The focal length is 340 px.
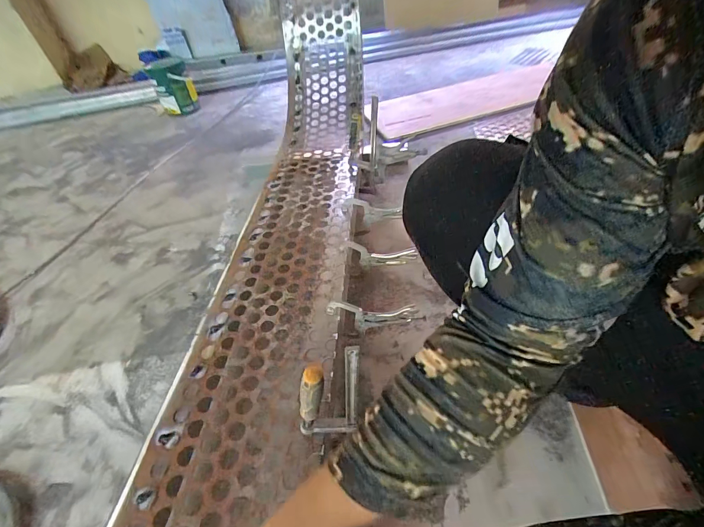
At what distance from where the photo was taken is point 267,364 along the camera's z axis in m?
0.529

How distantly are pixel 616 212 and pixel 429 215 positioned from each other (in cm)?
20.5

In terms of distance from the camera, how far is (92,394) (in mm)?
628

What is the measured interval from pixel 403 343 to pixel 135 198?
0.946 m

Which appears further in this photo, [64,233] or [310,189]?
[64,233]

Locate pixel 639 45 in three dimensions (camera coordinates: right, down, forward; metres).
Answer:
(0.145, -0.110, 0.172)

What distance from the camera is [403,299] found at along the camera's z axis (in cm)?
72.2

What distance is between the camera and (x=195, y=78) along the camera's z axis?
5.423ft

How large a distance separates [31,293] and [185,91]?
1.032m

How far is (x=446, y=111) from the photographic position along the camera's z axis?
1.217 meters

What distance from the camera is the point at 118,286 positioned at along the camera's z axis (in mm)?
820

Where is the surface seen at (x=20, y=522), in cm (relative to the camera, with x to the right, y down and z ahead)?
(-47.4, 37.1, 48.7)

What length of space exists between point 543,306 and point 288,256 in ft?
1.714

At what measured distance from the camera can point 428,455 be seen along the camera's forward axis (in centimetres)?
26.5

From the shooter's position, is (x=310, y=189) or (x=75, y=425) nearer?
(x=75, y=425)

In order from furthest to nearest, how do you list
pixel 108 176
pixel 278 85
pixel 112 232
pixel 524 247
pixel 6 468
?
1. pixel 278 85
2. pixel 108 176
3. pixel 112 232
4. pixel 6 468
5. pixel 524 247

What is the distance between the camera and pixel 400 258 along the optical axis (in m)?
0.670

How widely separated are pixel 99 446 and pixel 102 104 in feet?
5.752

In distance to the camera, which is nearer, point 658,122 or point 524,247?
point 658,122

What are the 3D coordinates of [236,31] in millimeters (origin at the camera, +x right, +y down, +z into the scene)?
(-615, -1241, 1821)

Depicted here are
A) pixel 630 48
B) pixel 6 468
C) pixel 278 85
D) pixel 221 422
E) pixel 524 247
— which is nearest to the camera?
pixel 630 48

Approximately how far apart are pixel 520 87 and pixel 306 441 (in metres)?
1.404

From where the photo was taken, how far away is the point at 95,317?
756mm
